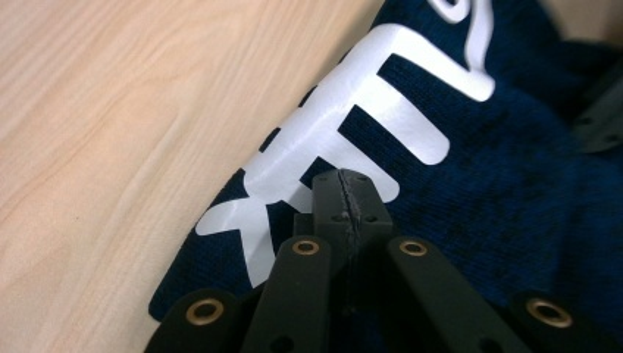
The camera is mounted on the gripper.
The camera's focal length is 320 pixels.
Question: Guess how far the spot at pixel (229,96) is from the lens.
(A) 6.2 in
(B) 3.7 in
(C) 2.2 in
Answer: A

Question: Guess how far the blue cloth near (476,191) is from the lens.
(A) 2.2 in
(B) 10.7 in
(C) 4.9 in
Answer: C

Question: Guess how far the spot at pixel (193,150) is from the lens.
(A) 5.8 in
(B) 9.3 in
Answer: A

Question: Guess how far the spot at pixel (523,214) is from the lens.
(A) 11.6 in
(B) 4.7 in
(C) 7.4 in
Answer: B

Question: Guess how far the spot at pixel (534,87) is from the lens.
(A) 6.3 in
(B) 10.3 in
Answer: A

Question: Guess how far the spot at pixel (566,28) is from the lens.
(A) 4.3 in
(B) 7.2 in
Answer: B

